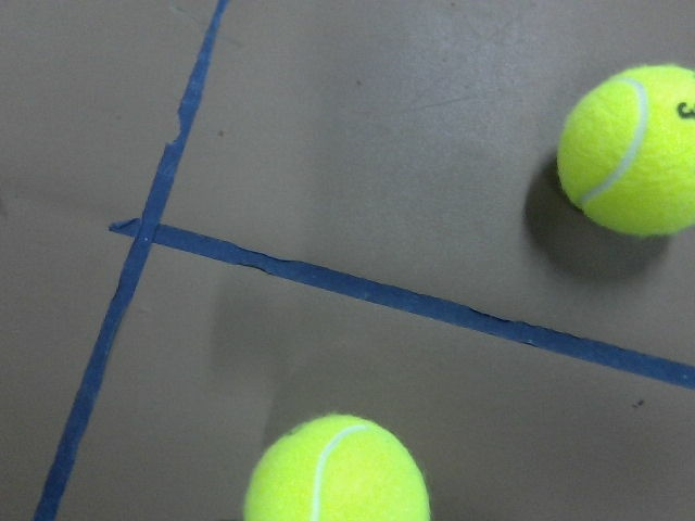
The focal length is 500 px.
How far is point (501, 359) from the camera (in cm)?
23.3
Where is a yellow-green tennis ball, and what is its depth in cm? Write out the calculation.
Position in the image: (339, 469)
Edges: (256, 467), (417, 467)
Size in the image = 417 - 256 = 161 px
Real size ≈ 6.0 cm
Distance = focal length * real size / size in the image = 500 * 6.0 / 161 = 18.6 cm
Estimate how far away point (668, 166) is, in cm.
18.4
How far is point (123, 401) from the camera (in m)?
0.237
